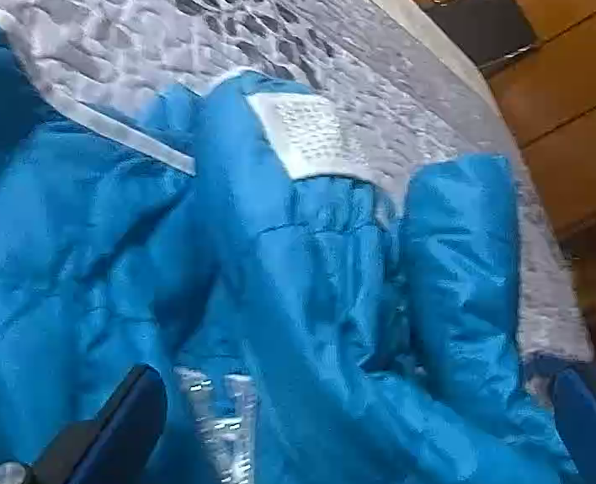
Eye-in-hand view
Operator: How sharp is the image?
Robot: It is rather soft and blurry, with little fine detail.
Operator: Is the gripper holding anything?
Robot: No, its fingers are wide apart with nothing gripped between them.
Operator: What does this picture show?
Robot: A shiny blue padded garment with a white label lies on a grey and white patterned quilted cover, with dark gripper fingers at the lower edges and wooden boards in the upper right.
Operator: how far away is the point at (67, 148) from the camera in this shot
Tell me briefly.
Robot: Looks like 16.4 cm.
